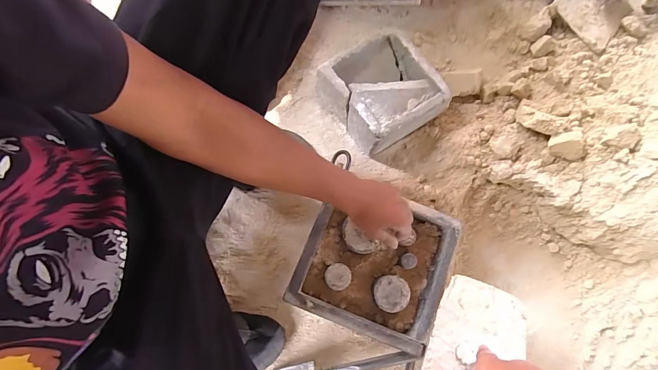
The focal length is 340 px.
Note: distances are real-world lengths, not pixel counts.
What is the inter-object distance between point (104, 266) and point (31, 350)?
7.2cm

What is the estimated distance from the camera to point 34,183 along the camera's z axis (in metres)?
0.23

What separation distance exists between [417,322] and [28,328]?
1.628 feet

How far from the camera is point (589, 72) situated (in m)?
0.70

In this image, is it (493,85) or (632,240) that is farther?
(493,85)

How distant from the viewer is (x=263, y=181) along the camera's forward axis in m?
0.38

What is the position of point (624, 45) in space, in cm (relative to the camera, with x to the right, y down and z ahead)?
(68.5, -32.1, 78.4)

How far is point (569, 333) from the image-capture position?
656 millimetres

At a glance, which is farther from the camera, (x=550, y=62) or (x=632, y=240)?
(x=550, y=62)

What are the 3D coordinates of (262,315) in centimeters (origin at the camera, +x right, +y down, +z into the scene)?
(-12.8, 25.3, 65.2)

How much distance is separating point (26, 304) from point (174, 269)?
0.11 metres

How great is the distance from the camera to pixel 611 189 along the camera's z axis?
610 millimetres

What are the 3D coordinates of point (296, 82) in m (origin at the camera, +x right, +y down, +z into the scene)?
(-0.073, -0.235, 0.792)

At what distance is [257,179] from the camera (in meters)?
0.37

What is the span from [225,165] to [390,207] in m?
0.24

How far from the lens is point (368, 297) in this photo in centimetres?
58.5

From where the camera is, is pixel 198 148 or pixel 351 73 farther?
pixel 351 73

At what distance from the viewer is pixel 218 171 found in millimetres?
353

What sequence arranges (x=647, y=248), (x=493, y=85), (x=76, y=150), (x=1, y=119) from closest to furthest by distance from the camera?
1. (x=1, y=119)
2. (x=76, y=150)
3. (x=647, y=248)
4. (x=493, y=85)

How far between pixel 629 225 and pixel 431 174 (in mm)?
357

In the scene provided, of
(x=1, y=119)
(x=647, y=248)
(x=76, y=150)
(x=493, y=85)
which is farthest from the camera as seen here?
(x=493, y=85)

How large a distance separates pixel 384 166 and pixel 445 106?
17.5 centimetres

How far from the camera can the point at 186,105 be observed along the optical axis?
292mm
